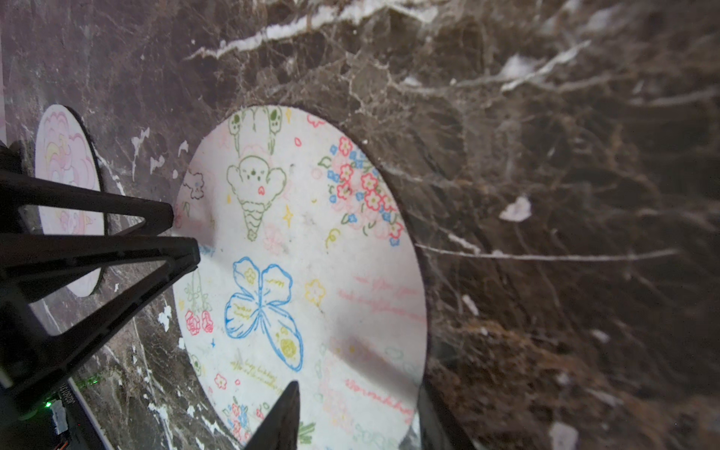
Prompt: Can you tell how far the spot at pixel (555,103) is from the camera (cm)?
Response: The depth is 7.1 centimetres.

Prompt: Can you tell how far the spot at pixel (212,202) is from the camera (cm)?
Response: The depth is 14.6 centimetres.

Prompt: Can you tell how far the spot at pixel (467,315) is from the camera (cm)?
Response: The depth is 8.8 centimetres.

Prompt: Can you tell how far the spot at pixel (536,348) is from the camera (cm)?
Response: The depth is 7.9 centimetres.

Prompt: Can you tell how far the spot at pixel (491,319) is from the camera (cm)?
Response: The depth is 8.5 centimetres.

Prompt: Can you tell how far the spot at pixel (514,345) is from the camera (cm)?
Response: The depth is 8.2 centimetres.

